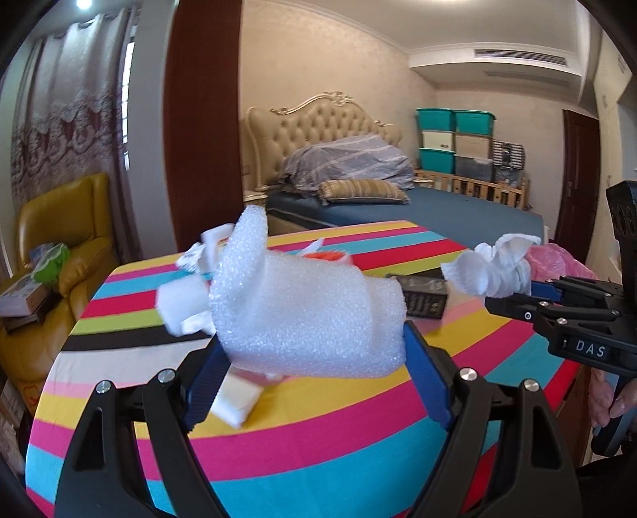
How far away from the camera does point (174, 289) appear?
0.835ft

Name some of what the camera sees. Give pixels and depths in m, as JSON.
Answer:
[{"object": "striped table", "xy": [318, 438], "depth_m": 0.150}, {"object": "white scrap", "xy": [235, 403], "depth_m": 0.156}]

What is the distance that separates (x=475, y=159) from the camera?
2.509m

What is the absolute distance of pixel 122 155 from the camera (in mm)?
1128

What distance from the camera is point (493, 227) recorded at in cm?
105.2

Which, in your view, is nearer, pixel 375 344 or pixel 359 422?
pixel 375 344

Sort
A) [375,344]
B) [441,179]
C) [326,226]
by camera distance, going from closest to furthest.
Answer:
[375,344] < [326,226] < [441,179]

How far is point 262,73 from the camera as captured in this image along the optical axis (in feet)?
5.493

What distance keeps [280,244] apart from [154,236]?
1257 mm

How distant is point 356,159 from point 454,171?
192.1 cm

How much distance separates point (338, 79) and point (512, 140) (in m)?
2.775

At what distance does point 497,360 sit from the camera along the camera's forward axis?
195 millimetres

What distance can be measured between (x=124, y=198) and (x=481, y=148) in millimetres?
3742

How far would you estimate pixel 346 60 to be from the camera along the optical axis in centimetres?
209.7

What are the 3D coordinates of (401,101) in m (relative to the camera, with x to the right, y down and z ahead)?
(1.182, -2.258, 2.778)

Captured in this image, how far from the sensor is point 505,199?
7.588 feet

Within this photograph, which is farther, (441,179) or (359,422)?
(441,179)

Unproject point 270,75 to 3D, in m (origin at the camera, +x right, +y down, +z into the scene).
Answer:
(-0.432, -1.681, 1.713)
